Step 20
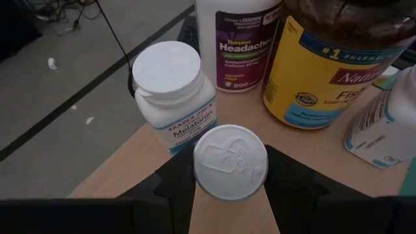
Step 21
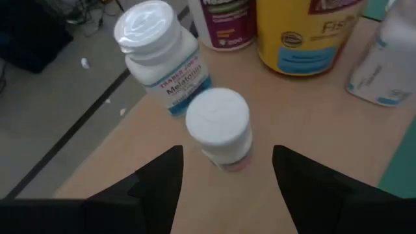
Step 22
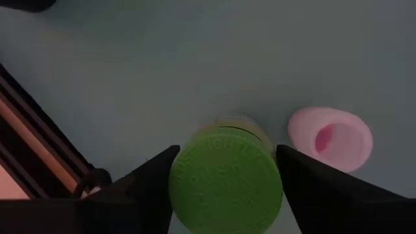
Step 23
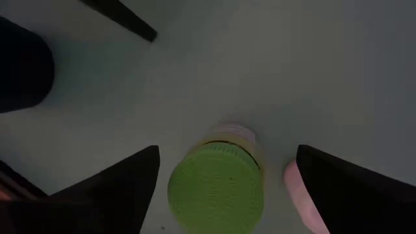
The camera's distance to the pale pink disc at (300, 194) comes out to 5.3 inches.
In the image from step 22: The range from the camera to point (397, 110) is 5.3 inches.
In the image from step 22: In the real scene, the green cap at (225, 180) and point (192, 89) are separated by 3.9 inches, point to point.
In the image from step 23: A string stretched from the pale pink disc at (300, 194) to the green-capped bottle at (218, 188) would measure 3.0 inches.
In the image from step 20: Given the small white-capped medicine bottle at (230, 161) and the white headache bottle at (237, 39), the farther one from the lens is the white headache bottle.
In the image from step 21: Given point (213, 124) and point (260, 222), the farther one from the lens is point (260, 222).
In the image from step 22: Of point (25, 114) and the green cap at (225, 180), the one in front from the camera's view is the green cap at (225, 180).
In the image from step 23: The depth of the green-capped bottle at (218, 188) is 3.5 inches.
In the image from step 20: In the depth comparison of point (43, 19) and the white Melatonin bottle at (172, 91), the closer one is the white Melatonin bottle at (172, 91).
